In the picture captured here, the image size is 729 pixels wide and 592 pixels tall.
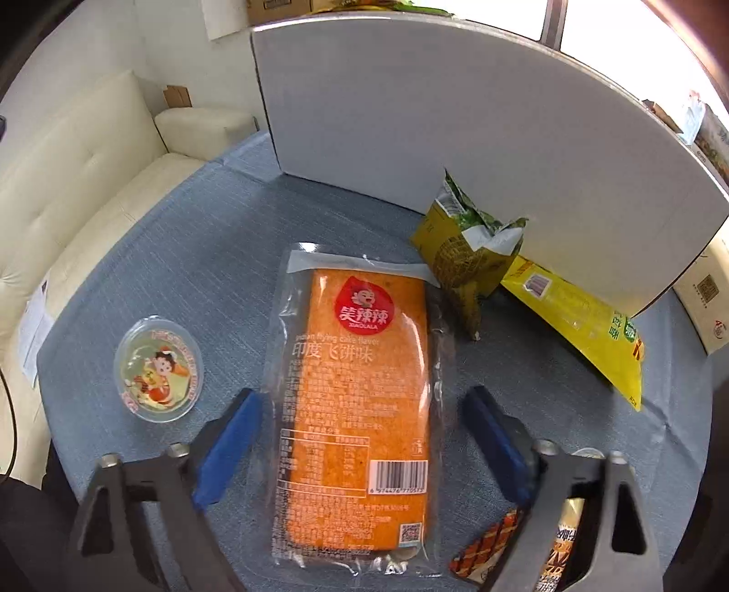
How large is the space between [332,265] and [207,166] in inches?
7.75

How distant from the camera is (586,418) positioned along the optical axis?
0.346 ft

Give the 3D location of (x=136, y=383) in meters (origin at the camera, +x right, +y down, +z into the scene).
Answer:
(-0.095, 0.029, 0.089)

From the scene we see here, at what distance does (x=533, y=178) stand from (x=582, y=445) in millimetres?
139

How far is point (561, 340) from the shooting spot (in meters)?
0.127

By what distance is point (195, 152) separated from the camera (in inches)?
26.75

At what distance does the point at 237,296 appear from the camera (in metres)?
0.144

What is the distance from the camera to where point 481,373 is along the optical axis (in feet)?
0.398

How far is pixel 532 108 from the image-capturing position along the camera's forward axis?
0.079m

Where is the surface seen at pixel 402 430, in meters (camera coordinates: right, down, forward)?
(0.016, 0.043, 0.098)

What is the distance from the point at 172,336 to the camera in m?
0.110

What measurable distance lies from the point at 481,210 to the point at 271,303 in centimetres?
12.8

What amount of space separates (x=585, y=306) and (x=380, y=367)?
117 millimetres

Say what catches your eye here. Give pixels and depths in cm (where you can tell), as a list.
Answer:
- green-yellow bag (465, 255): 10.5 cm
- yellow bag (583, 319): 11.0 cm
- cream sofa (78, 191)
- jelly cup (157, 369): 10.0 cm
- box wall (456, 137): 11.3 cm
- brown patterned snack (494, 545)

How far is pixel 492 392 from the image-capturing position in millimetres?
117

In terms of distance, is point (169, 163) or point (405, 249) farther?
point (169, 163)

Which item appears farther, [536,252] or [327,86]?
[536,252]

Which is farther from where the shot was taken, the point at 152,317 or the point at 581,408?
the point at 152,317
